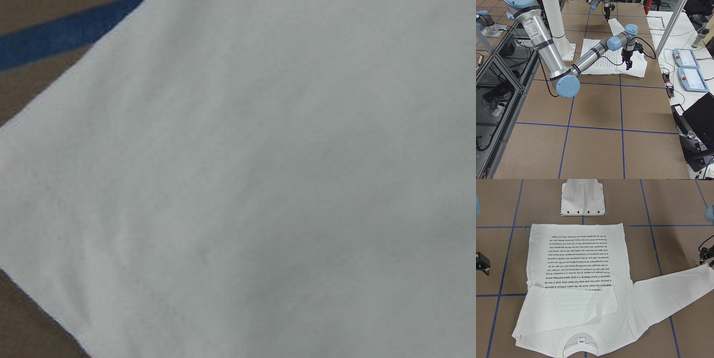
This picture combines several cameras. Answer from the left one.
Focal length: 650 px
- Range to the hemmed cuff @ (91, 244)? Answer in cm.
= 17.5
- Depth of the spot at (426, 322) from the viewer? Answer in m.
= 0.164
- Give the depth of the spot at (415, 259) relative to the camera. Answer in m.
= 0.166
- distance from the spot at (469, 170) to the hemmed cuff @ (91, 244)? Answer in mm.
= 100
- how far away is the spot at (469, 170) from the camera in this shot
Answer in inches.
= 6.5
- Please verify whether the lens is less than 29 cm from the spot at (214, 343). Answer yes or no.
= yes
